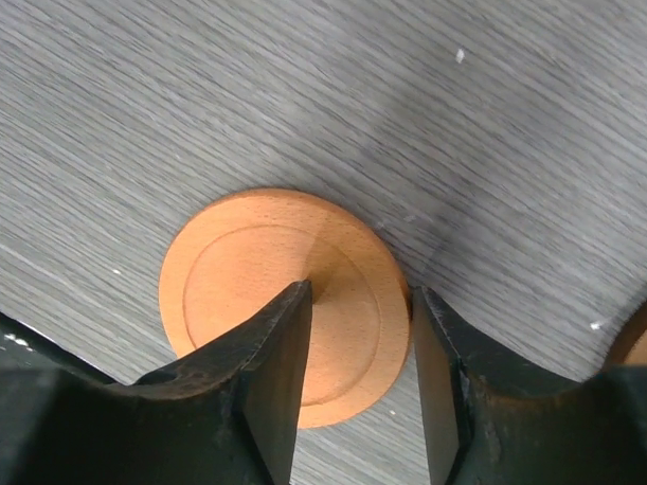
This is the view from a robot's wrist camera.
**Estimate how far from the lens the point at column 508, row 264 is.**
14.0 cm

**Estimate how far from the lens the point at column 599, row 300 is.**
13.6 cm

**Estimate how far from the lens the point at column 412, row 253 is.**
14.7 cm

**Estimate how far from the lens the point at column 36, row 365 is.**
20.2 cm

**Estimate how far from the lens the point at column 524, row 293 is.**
14.2 cm

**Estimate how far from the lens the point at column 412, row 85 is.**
13.1 cm

